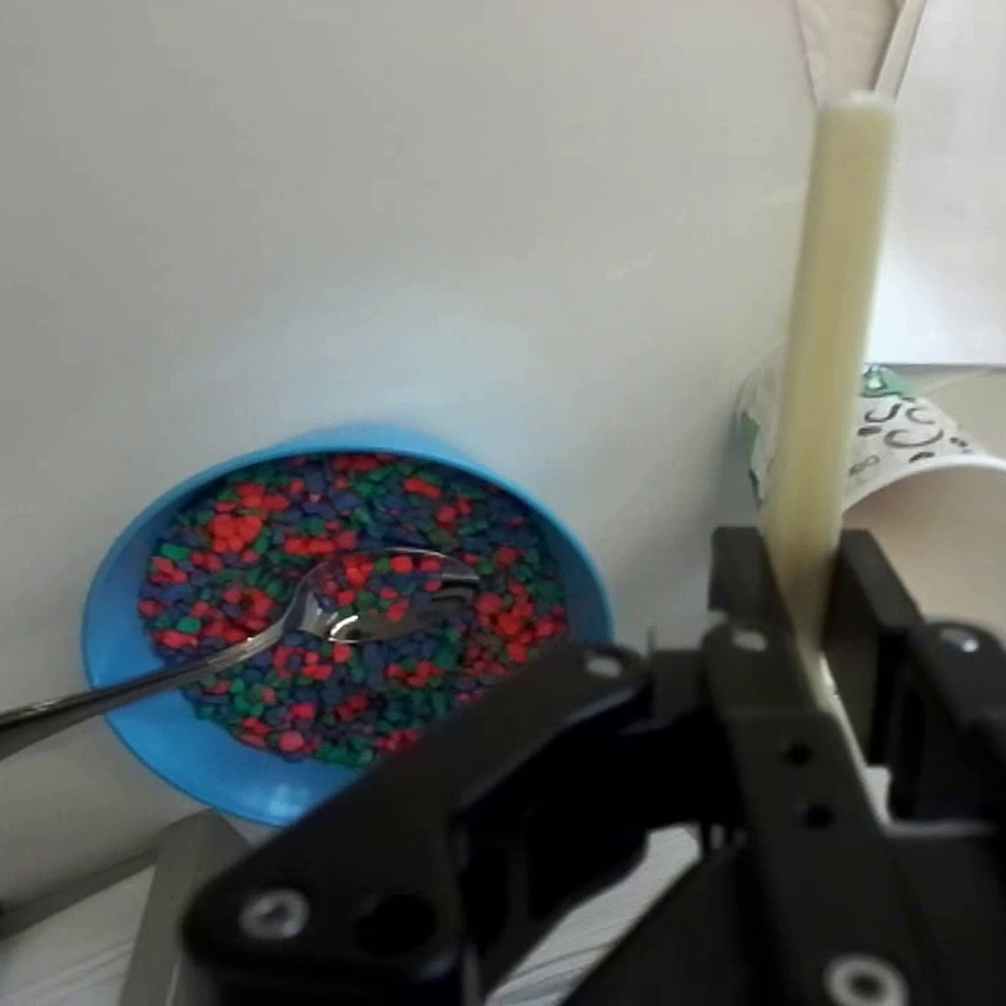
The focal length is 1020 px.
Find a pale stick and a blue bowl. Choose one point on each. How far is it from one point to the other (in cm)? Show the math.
Pale stick: at (839, 308), depth ≈ 14.3 cm
Blue bowl: at (259, 788), depth ≈ 39.3 cm
Difference in the image plane ≈ 21.4 cm
Depth difference = 39.3 - 14.3 = 25.0 cm
Total distance = sqrt(difference in the image plane^2 + depth difference^2) = sqrt(21.4^2 + 25.0^2) = 32.9 cm
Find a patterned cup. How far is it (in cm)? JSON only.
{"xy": [946, 517], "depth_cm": 35.9}
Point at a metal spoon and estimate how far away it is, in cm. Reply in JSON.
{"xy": [299, 616], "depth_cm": 37.0}
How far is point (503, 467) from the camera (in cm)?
39.2
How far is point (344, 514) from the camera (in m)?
0.354
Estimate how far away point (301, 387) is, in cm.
36.3
